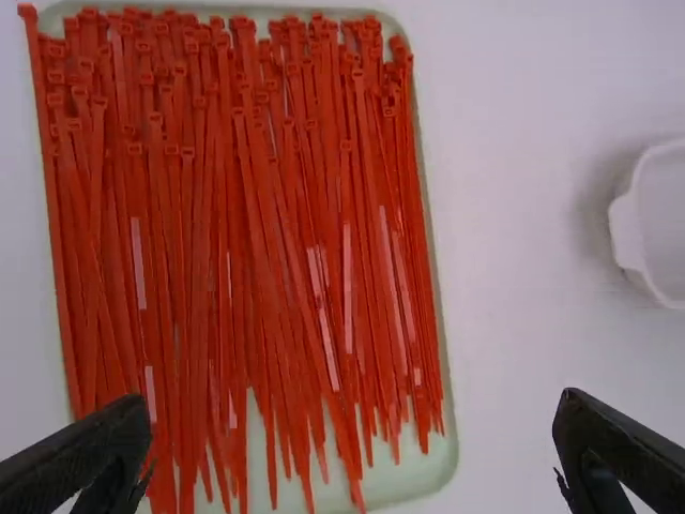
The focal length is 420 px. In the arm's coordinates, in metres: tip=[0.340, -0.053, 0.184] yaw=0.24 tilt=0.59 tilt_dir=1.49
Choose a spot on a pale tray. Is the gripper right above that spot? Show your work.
Pale tray: pixel (439, 466)
Spot straight below the gripper: (291, 339)
Offset right in the image ≈ 0.117 m
Offset up in the image ≈ -0.102 m
Image right, in the arm's axes = (cos(yaw), sin(yaw)) = (cos(0.24), sin(0.24)) = (0.971, 0.238)
Image up, in the arm's axes = (-sin(yaw), cos(yaw)) = (-0.238, 0.971)
Move = offset right · image right + offset up · image up = 0.117 · (0.971, 0.238) + (-0.102) · (-0.238, 0.971) = (0.138, -0.071) m
Target = tip + move = (0.340, -0.053) + (0.138, -0.071) = (0.478, -0.124) m
Length of the move = √(0.138² + (-0.071)²) = 0.155 m
Lined up (within 0.02 m)? 0.155 ≥ 0.02, so no
